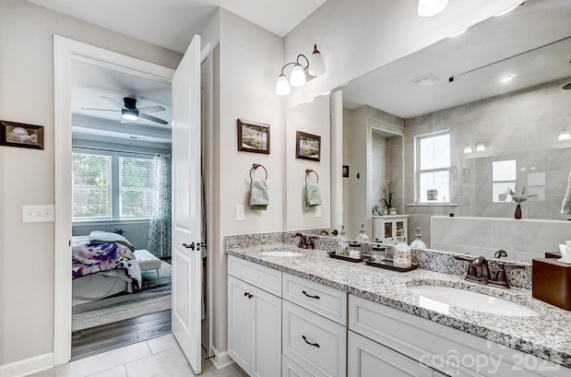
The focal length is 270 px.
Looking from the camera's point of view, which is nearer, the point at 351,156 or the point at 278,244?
the point at 351,156

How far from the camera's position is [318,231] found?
7.21 ft

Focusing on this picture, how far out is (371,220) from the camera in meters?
1.76

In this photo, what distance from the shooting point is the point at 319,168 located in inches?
86.9

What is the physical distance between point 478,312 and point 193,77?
2070 millimetres

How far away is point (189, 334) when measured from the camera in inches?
78.9

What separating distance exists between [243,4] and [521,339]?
242 centimetres

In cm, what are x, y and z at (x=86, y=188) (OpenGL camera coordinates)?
(-398, 0, -548)

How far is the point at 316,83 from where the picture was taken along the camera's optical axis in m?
2.20

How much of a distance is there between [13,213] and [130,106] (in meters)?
2.28

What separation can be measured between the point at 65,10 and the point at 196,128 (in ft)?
4.75

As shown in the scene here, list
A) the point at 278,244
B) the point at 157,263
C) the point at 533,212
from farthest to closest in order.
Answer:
the point at 157,263, the point at 278,244, the point at 533,212

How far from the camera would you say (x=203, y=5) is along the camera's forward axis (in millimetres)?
2090

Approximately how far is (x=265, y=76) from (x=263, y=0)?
1.79ft

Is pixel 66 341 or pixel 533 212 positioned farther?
pixel 66 341

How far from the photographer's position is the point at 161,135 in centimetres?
561

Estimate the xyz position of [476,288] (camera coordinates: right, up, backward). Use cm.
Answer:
(78, -41, -111)

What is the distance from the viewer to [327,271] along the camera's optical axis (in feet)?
4.63

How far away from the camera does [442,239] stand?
142cm

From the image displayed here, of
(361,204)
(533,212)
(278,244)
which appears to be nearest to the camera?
(533,212)

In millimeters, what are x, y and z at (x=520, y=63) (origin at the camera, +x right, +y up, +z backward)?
(1013, 539, -1174)

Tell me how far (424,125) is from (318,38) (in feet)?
3.84

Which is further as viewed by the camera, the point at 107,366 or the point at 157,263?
the point at 157,263
